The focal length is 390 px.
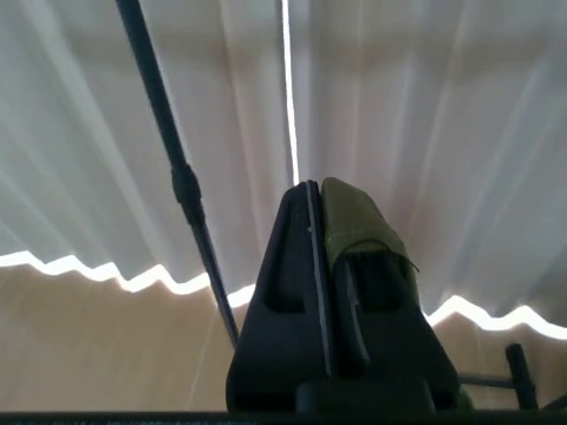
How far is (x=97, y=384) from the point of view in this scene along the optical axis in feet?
3.586

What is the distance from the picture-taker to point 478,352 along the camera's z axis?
1.080 m

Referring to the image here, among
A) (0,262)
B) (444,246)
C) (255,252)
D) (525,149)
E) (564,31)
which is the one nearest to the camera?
(564,31)

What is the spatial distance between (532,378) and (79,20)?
1.334 meters

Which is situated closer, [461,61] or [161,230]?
[461,61]

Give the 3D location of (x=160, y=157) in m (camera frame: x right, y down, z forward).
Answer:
(-0.274, -0.122, 0.855)

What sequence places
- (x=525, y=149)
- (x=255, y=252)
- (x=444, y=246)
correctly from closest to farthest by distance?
1. (x=525, y=149)
2. (x=444, y=246)
3. (x=255, y=252)

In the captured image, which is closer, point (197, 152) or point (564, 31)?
point (564, 31)

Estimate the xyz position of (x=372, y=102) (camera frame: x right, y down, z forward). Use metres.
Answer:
(0.154, -0.191, 0.659)

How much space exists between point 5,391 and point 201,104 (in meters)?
1.040

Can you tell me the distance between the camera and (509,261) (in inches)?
36.06

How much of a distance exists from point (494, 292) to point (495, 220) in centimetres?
31.1

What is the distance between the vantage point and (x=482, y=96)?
61.5 centimetres

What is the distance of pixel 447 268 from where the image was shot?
3.131ft

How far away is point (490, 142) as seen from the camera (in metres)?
0.671

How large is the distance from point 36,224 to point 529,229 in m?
1.359

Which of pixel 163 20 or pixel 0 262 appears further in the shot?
pixel 0 262

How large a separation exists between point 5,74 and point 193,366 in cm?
85.0

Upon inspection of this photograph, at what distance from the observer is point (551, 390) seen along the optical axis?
1003 millimetres

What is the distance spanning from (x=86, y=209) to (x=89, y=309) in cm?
38.2

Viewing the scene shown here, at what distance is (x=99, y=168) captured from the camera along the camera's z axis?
94.5 centimetres

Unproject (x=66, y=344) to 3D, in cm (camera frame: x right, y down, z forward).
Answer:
(-66.9, 40.7, 117.9)

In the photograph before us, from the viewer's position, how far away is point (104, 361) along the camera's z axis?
1.134 meters
